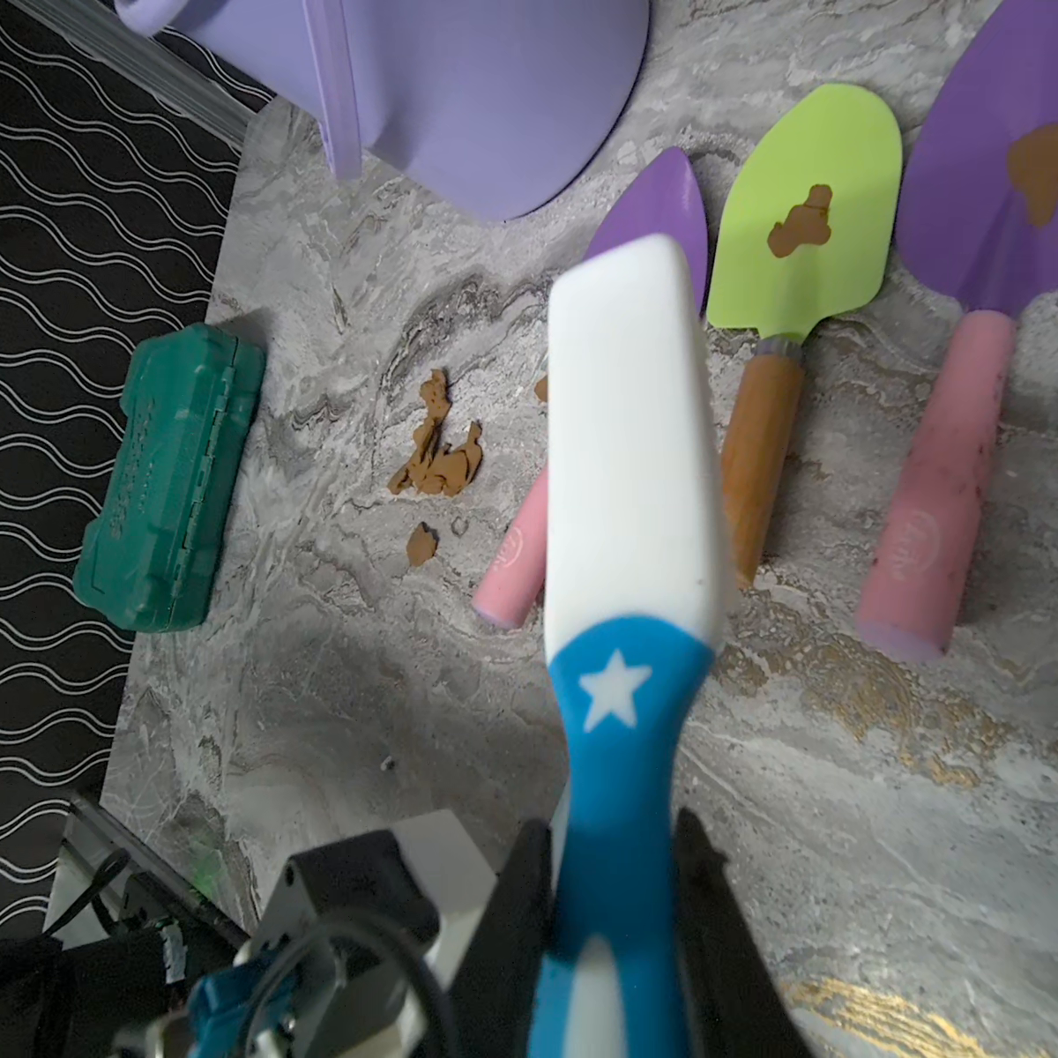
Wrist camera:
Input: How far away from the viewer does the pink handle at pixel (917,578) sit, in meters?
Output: 0.164
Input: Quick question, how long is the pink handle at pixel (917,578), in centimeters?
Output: 10.6
